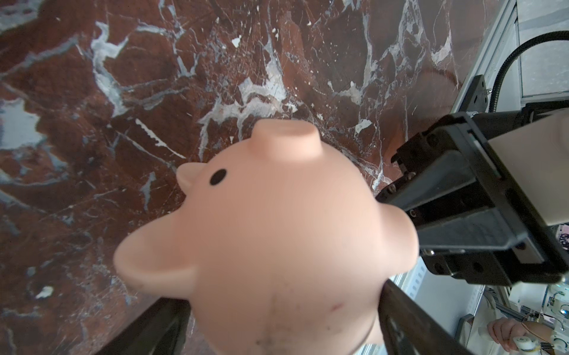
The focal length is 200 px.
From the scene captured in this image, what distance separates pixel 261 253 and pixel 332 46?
18.4cm

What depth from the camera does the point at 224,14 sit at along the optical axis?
0.424 feet

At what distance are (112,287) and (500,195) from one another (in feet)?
0.75

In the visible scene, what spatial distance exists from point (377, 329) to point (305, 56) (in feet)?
0.58

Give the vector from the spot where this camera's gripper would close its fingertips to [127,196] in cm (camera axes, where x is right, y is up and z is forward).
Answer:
(-9.1, 4.0, 2.0)

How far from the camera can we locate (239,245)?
6.3cm

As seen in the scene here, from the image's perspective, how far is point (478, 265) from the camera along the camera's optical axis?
0.451ft

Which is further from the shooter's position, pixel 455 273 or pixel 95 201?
pixel 455 273

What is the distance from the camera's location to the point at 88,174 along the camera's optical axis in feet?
0.35

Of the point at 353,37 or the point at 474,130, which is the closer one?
the point at 474,130

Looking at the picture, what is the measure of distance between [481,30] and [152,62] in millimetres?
507

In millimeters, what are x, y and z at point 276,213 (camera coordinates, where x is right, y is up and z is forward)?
(-2, -11, 64)

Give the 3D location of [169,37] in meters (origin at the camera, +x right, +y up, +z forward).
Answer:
(-0.066, 0.076, 0.116)

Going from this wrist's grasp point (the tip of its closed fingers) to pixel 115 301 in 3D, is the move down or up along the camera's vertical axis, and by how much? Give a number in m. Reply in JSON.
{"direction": "down", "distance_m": 0.020}

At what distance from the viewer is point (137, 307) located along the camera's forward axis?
0.412 ft

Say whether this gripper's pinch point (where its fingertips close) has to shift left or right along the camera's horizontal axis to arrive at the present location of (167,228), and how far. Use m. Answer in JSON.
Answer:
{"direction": "left", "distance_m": 0.045}

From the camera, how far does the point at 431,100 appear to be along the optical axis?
285mm

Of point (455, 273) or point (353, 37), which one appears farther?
point (353, 37)

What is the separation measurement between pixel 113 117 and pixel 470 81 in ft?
1.62

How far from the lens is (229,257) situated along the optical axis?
0.06 metres

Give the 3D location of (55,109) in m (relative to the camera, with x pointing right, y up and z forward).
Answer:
(-0.110, 0.030, 0.096)

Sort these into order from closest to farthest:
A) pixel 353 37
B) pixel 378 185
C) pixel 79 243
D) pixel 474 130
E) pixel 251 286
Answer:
pixel 251 286 < pixel 79 243 < pixel 474 130 < pixel 353 37 < pixel 378 185

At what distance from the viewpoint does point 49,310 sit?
0.343ft

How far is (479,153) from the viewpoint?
4.81 inches

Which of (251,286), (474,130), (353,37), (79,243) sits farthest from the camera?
(353,37)

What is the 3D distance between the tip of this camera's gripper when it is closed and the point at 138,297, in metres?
0.10

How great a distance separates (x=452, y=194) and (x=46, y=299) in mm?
239
